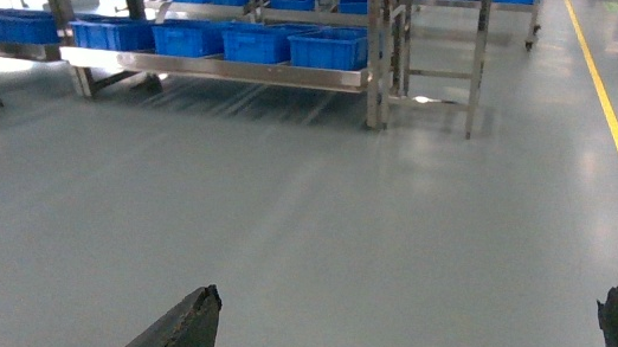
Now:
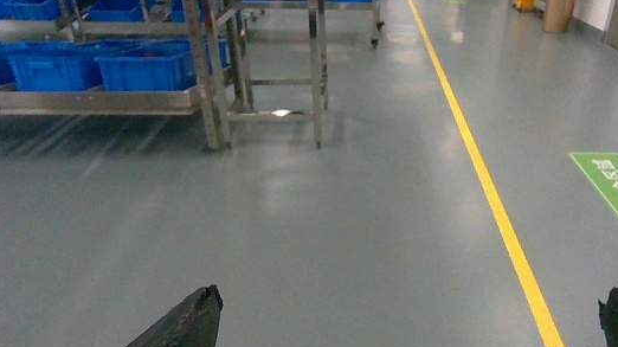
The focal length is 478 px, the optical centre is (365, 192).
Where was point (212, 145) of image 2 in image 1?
[371, 123]
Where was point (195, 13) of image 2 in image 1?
[377, 4]
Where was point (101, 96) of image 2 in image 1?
[287, 70]
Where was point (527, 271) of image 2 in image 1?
out of view
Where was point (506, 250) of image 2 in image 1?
out of view
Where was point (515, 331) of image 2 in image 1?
out of view
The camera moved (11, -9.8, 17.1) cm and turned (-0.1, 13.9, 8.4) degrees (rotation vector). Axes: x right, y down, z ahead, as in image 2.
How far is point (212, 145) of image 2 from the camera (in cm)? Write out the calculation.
Match in image 1: (371, 123)
Lens distortion: small
Without the rotation = (371, 123) rotated by (0.1, -13.9, -8.4) degrees = (243, 129)
Shift in x = 243 - 212 = 31 px
Pixels from centre = 243 - 365 = -122 px
Depth = (focal length * move right - pixels from centre * move ahead) / shift = (478 * 11 - (-122) * 17.1) / 31 = (5258 - (-2086.2)) / 31 = 7344.2 / 31 = 236.9 cm
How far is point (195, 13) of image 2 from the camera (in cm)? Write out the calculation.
Match in image 1: (377, 4)
Lens distortion: small
Without the rotation = (377, 4) rotated by (0.1, -13.9, -8.4) degrees = (231, 6)
Shift in x = 231 - 195 = 36 px
Pixels from centre = 231 - 365 = -134 px
Depth = (focal length * move right - pixels from centre * move ahead) / shift = (478 * 11 - (-134) * 17.1) / 36 = (5258 - (-2291.4)) / 36 = 7549.4 / 36 = 209.7 cm
